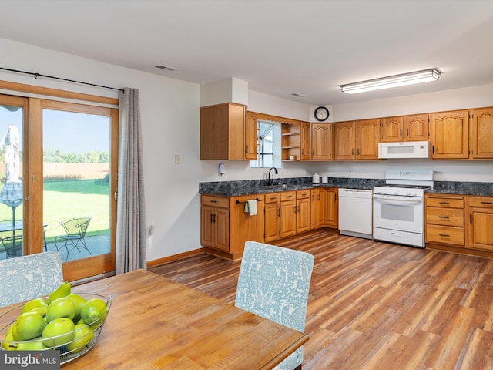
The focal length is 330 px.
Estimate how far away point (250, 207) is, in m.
4.531
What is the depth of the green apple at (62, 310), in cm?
96.6
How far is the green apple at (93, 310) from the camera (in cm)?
99.6
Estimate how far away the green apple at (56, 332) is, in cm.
90.3
